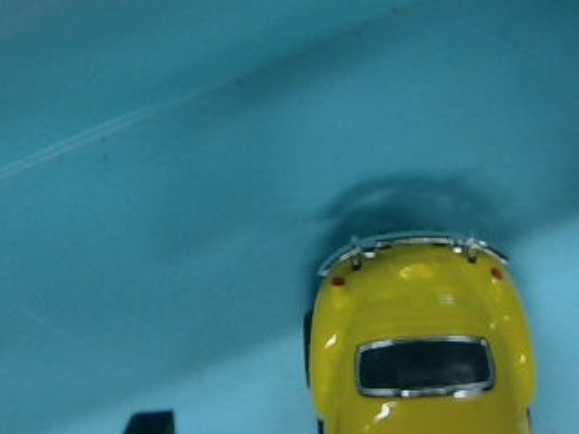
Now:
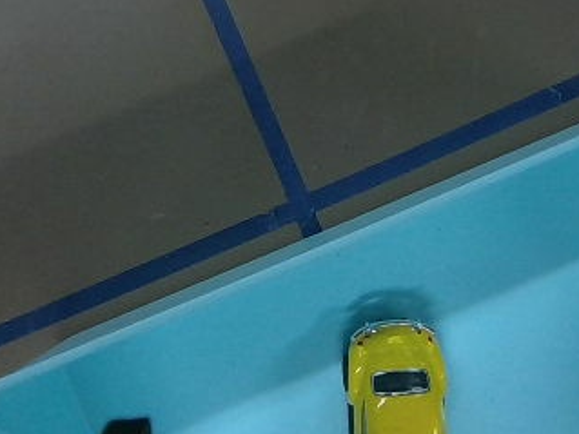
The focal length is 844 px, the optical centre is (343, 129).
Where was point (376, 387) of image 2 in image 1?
[369, 378]
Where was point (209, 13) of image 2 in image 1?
out of view
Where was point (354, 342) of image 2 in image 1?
[327, 279]
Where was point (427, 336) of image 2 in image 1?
[489, 267]
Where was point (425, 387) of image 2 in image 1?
[484, 380]
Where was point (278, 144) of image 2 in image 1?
out of view
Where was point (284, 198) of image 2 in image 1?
out of view
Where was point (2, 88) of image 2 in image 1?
out of view
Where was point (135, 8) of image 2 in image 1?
out of view
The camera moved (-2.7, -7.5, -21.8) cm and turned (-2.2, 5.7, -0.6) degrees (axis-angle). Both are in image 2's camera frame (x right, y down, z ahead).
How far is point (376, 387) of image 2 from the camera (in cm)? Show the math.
In image 1: (369, 378)
Lens distortion: small
Corrected for the turn = (369, 378) rotated by (2.2, -5.7, 0.6) degrees = (283, 343)
Shift in x = 283 - 376 = -93 px
Pixels from centre = 283 - 343 = -60 px
Depth = (focal length × move right - pixels from centre × move ahead) / shift = (844 × (-2.7) - (-60) × (-21.8)) / (-93) = (-2278.8 - 1308) / (-93) = -3586.8 / (-93) = 38.6 cm
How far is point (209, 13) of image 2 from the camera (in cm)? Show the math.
In image 1: out of view, so can't triangulate
Depth by eye ≈ 40.9 cm
